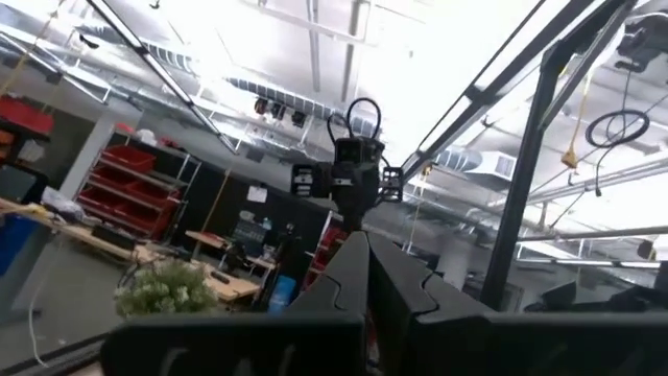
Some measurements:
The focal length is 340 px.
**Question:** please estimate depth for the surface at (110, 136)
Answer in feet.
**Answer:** ~16.6 ft

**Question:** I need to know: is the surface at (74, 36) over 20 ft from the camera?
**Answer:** no

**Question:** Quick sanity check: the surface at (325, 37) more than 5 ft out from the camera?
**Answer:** yes

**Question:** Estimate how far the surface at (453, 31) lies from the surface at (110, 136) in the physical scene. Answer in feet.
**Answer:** ~16.4 ft

